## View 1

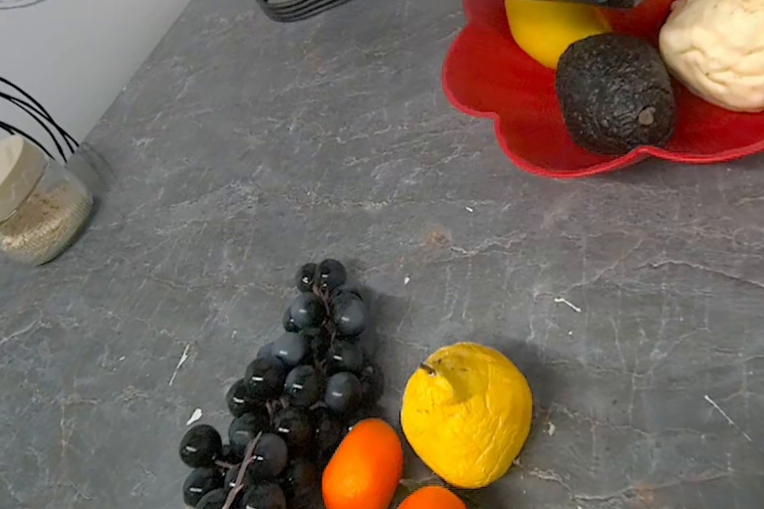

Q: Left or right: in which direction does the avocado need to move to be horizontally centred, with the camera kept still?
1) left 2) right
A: 1
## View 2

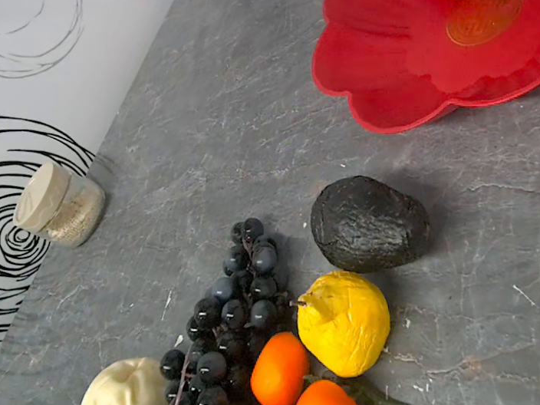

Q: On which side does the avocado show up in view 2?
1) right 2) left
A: 1
